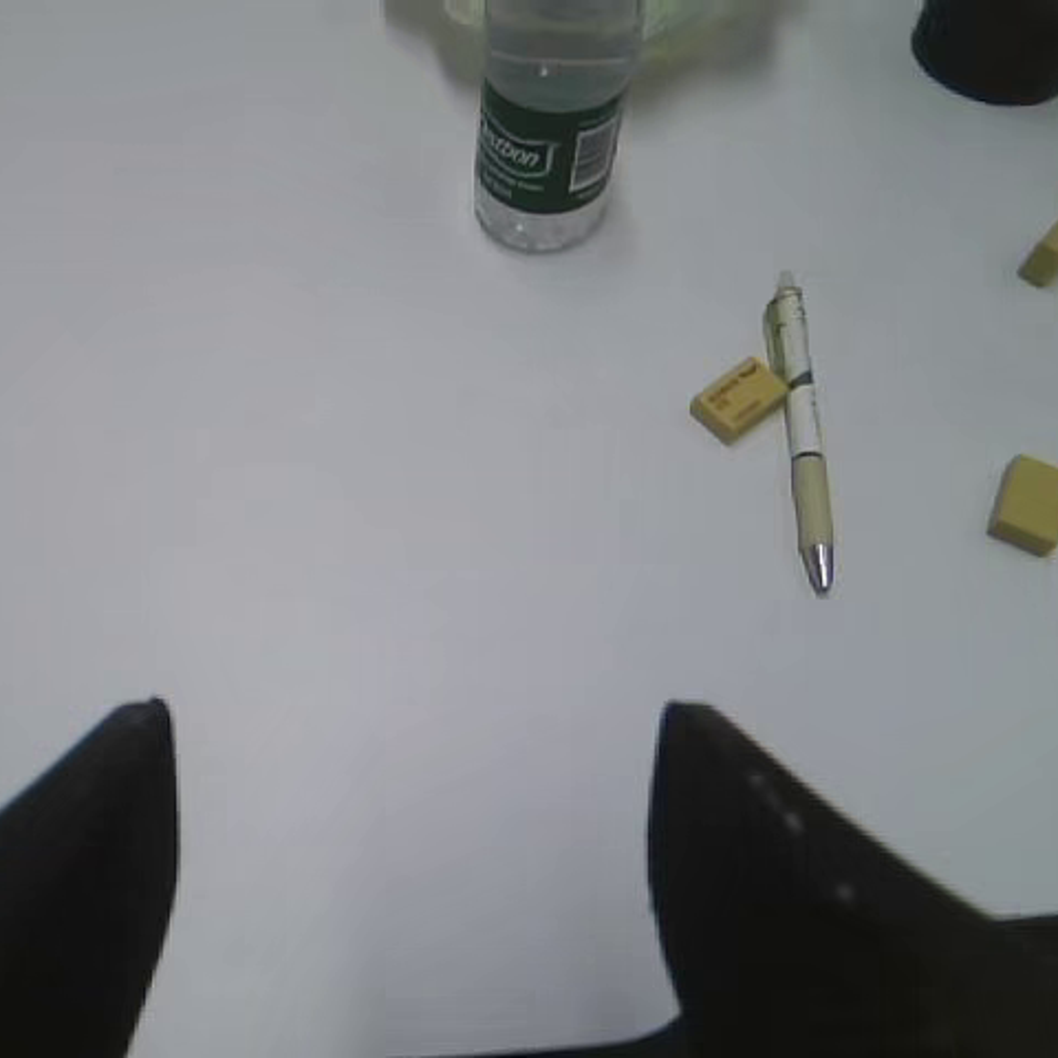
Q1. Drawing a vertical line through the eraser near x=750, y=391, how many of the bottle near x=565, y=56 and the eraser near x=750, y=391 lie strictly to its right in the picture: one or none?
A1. none

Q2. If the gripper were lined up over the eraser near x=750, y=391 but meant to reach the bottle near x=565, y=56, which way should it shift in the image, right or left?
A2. left

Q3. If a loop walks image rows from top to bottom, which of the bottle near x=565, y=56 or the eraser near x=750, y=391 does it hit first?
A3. the bottle

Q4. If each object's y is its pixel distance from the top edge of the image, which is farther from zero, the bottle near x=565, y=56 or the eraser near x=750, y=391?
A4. the eraser

